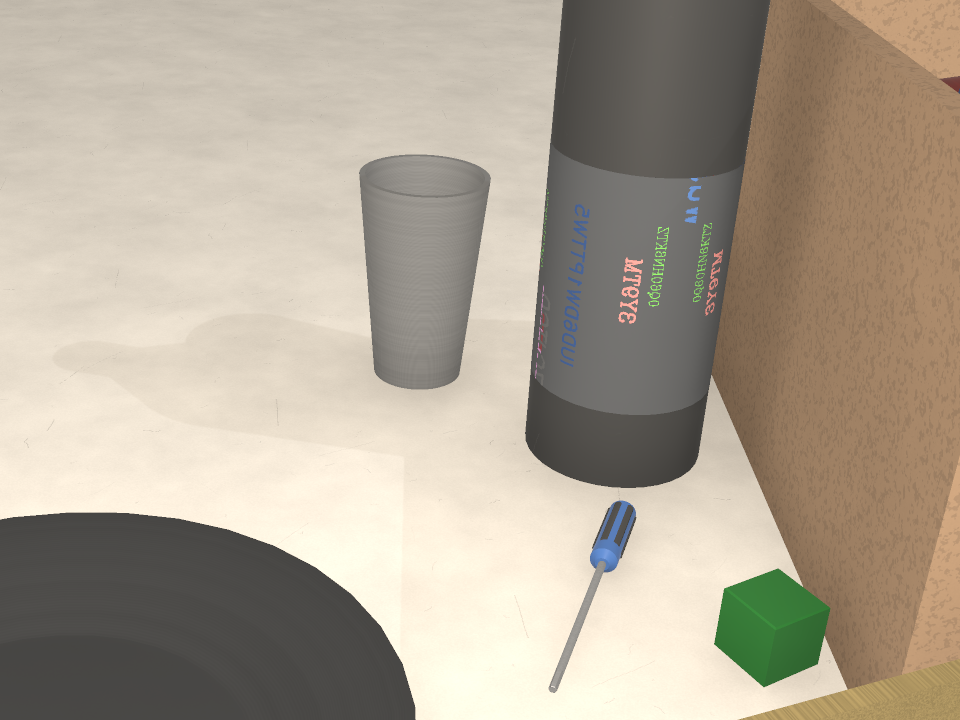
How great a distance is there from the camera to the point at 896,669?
450mm

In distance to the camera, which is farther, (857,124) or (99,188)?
(99,188)

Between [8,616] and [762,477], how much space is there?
34.4 centimetres

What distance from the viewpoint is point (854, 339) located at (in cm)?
50.3

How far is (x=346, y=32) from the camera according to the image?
142.1 centimetres

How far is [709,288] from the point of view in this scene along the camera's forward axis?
0.583m

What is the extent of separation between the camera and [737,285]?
26.77 inches

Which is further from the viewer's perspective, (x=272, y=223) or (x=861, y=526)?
(x=272, y=223)

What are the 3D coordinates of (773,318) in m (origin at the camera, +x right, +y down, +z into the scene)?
(0.139, -0.020, 0.612)

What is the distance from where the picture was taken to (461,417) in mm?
668

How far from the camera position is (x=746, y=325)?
66.0 centimetres

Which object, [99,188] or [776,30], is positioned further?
[99,188]

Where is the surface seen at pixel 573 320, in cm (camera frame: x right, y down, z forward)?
(4.3, -1.8, 58.9)

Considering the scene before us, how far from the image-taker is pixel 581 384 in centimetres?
59.9

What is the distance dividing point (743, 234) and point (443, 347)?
16.7 centimetres

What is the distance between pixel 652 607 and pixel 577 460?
0.330ft

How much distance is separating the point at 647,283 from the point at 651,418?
0.069 m
